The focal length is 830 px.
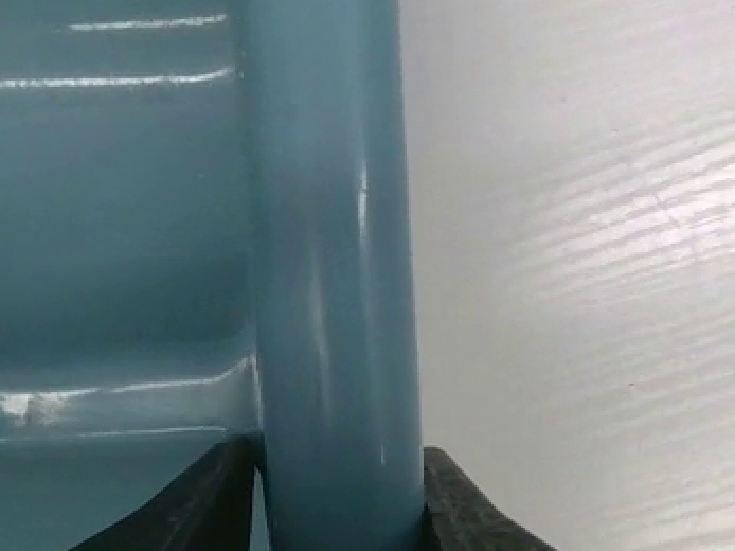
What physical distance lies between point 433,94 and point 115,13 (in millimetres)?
73

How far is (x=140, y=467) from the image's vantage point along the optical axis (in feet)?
0.62

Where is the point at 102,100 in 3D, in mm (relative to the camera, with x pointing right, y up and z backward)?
(-59, 39, -190)

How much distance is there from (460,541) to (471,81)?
12.9 cm

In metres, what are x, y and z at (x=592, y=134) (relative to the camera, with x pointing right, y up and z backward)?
(0.052, 0.032, -0.196)

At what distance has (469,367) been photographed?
0.20 metres

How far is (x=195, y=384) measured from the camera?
19.2 centimetres

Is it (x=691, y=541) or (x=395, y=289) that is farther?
(x=691, y=541)

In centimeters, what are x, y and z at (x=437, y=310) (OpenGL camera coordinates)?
(1.6, -0.9, -19.7)

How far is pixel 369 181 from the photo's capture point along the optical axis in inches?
4.42

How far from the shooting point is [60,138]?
0.19 meters

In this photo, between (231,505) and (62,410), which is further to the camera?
(62,410)

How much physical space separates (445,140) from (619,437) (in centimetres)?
8.1

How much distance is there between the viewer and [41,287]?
192 millimetres

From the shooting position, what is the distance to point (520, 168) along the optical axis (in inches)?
7.76

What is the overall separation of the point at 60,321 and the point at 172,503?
9.7cm

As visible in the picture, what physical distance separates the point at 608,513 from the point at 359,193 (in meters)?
0.12

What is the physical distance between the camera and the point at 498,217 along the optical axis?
197 millimetres

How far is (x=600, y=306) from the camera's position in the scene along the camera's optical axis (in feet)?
0.64

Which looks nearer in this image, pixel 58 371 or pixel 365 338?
pixel 365 338
